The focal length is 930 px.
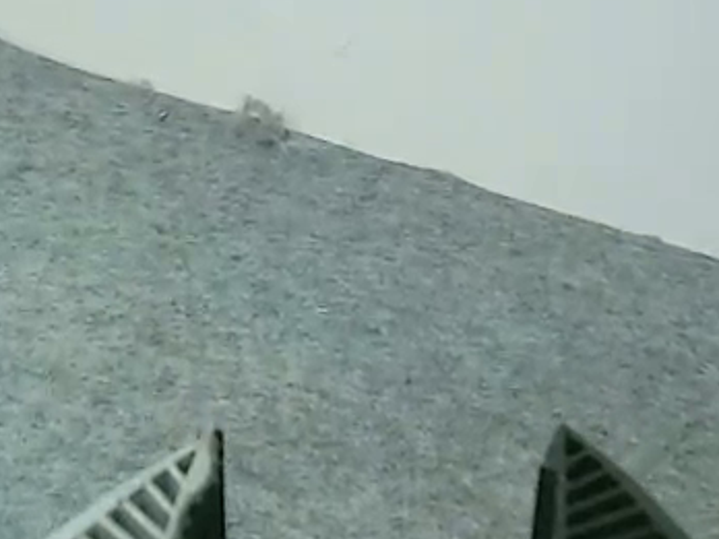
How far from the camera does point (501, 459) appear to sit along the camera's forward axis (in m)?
0.337

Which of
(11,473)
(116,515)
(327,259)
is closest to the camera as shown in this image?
(116,515)

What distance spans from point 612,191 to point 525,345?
0.156 m

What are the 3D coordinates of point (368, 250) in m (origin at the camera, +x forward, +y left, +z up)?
(0.433, -0.004, 0.009)

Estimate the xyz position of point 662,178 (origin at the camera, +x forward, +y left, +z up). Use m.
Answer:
(0.501, -0.159, 0.048)

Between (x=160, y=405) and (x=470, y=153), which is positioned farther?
(x=470, y=153)

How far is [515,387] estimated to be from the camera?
0.373 metres

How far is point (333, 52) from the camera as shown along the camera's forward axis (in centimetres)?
53.5

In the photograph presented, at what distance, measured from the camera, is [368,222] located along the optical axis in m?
0.454

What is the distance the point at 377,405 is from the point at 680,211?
9.58 inches

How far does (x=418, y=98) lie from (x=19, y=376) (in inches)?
11.40

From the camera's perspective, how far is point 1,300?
1.160 ft

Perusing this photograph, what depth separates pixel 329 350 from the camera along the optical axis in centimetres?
36.8

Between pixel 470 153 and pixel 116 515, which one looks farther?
pixel 470 153

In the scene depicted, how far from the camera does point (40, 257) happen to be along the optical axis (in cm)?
37.9

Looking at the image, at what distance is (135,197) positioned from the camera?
430 millimetres

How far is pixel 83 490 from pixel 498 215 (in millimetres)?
267

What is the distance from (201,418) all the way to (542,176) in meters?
0.279

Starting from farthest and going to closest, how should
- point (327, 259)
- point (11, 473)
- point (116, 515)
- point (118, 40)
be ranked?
point (118, 40), point (327, 259), point (11, 473), point (116, 515)

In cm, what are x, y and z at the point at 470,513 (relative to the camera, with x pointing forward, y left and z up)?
(31.0, -3.7, -8.1)

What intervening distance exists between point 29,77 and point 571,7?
28.9 centimetres

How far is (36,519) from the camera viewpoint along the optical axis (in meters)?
0.273

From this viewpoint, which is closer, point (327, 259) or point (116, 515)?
point (116, 515)
